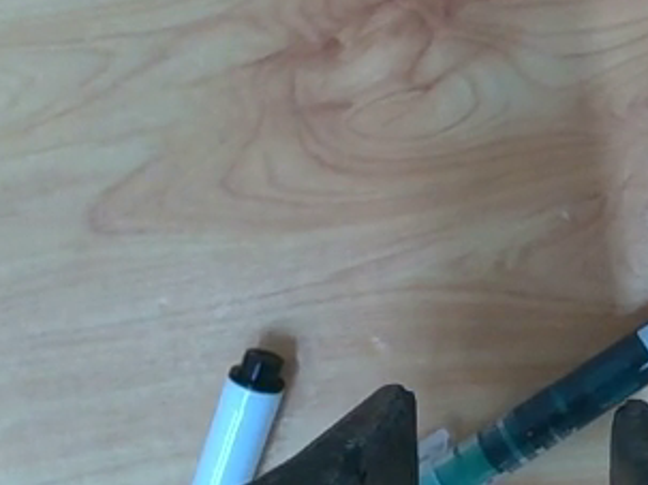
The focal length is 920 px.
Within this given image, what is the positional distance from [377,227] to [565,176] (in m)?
0.034

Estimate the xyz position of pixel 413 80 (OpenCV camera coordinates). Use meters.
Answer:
(0.016, -0.028, 0.158)

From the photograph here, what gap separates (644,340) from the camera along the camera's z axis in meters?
0.149

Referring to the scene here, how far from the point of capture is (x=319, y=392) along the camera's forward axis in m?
0.170

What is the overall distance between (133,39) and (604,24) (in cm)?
7.9

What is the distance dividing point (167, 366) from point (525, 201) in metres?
0.071

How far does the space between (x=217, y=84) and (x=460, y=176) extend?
4.4cm

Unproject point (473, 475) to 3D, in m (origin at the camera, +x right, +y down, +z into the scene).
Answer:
(0.026, 0.041, 0.158)

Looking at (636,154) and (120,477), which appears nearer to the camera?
(636,154)

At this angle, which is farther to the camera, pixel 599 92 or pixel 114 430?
pixel 114 430

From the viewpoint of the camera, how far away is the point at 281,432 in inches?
6.78

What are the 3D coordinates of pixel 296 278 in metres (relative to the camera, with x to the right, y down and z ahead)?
(-0.004, 0.007, 0.168)

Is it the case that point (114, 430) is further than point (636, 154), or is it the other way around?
point (114, 430)

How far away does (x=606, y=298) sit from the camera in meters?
0.157

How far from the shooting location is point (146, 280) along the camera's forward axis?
173mm

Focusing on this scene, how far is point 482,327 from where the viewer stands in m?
0.162

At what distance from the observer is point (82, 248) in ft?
0.572

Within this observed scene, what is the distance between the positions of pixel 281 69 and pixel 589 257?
62mm

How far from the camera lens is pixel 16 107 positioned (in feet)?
0.567

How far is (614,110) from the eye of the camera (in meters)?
0.152

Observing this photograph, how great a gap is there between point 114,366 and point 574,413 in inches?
3.26
